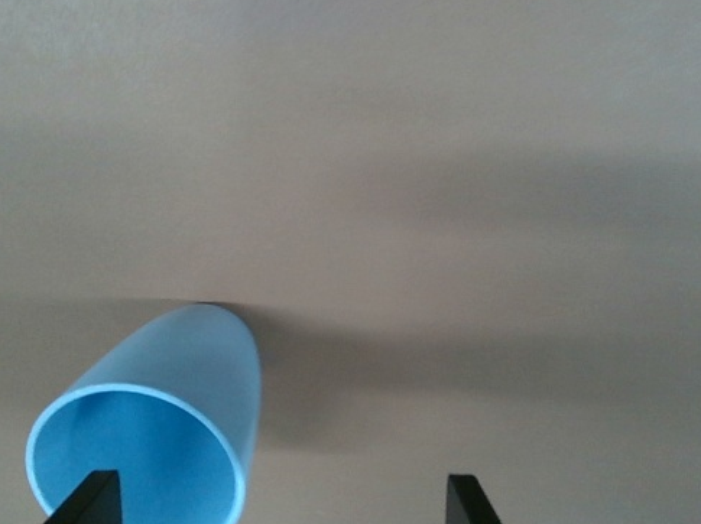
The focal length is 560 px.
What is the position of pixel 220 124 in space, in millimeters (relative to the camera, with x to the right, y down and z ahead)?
(-60, -63, 257)

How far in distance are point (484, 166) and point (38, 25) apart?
0.690 ft

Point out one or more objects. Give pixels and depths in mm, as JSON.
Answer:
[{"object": "cup", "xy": [158, 432], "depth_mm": 261}]

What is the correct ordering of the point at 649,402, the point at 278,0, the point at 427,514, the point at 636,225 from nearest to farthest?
the point at 278,0 < the point at 636,225 < the point at 649,402 < the point at 427,514

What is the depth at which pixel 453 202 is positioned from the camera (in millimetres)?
268

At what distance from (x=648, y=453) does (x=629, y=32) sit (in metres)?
0.219

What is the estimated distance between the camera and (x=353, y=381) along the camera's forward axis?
0.297 metres

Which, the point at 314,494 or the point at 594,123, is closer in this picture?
the point at 594,123

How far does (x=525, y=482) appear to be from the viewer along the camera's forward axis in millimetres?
316

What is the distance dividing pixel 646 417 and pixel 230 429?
9.06 inches

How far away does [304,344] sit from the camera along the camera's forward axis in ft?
0.953

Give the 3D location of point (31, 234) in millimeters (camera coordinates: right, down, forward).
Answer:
(-160, -14, 273)

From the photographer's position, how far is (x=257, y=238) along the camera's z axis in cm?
27.4

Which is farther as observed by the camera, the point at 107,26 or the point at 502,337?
the point at 502,337

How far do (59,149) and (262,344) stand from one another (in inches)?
5.38

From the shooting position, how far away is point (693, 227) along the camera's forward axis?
0.272 metres

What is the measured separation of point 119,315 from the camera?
0.939 feet

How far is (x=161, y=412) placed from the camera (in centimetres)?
27.1
